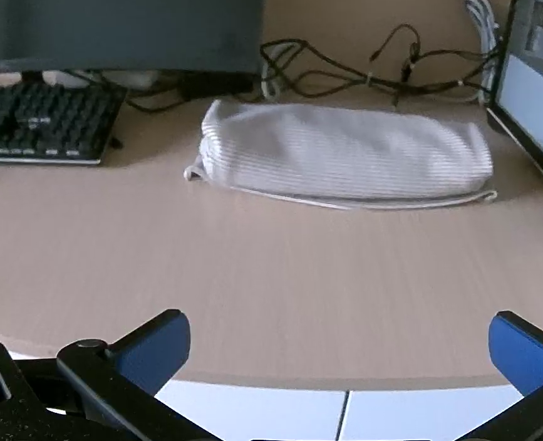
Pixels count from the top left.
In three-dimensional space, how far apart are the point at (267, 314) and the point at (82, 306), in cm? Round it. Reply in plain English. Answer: Straight-line distance, the point at (267, 314) to the point at (82, 306): 14 centimetres.
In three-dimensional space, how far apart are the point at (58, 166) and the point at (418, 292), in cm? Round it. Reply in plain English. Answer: Straight-line distance, the point at (58, 166) to the point at (418, 292): 41 centimetres.
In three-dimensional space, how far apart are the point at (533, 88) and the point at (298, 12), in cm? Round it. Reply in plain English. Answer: Straight-line distance, the point at (533, 88) to the point at (298, 12): 37 centimetres.
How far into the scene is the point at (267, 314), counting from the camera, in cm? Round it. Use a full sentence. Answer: The picture puts the point at (267, 314) at a depth of 33 centimetres.
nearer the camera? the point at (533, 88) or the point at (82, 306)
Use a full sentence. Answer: Of the point at (533, 88) and the point at (82, 306), the lower depth value goes to the point at (82, 306).
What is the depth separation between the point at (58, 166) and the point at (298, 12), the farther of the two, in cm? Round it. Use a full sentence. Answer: The additional distance from the camera to the point at (298, 12), beyond the point at (58, 166), is 17 centimetres.
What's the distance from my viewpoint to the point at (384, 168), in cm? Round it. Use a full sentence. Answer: The z-distance from the camera to the point at (384, 168) is 45 centimetres.
